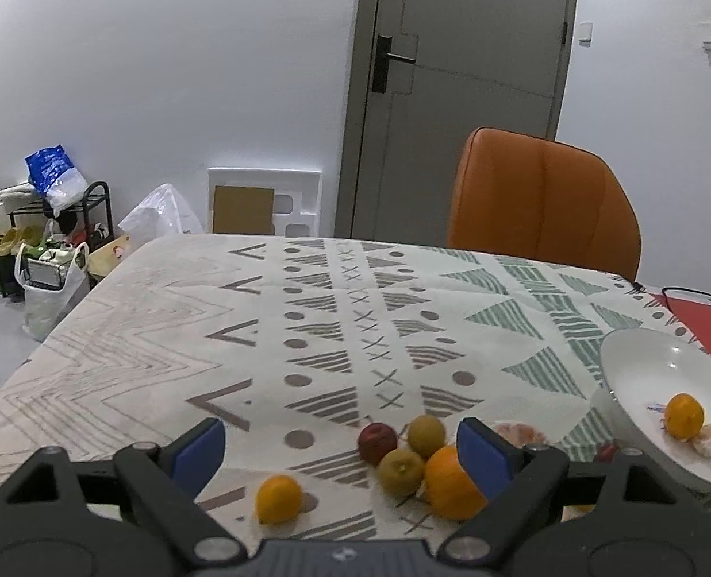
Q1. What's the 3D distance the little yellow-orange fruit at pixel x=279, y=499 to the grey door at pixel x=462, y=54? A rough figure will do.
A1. 173 centimetres

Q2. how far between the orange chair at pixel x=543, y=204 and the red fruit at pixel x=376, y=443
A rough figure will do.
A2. 75 centimetres

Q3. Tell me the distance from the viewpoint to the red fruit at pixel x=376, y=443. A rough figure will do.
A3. 24 centimetres

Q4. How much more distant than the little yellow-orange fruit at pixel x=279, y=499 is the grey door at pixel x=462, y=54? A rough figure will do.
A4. 130 centimetres

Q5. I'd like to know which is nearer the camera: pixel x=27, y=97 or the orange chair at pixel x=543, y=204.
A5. The orange chair at pixel x=543, y=204

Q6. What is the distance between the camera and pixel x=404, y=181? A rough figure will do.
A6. 172 centimetres

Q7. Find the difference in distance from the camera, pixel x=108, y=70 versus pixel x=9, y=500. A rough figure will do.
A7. 134 centimetres

